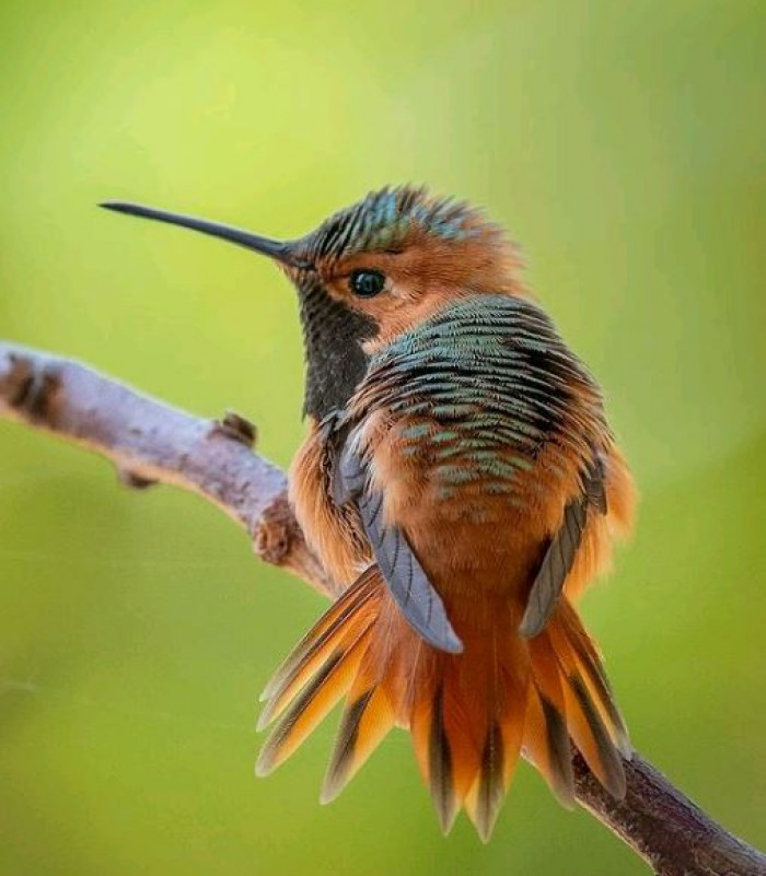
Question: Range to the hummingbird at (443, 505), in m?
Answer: Approximately 0.14 m.

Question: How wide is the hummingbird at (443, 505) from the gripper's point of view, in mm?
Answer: Approximately 27 mm.

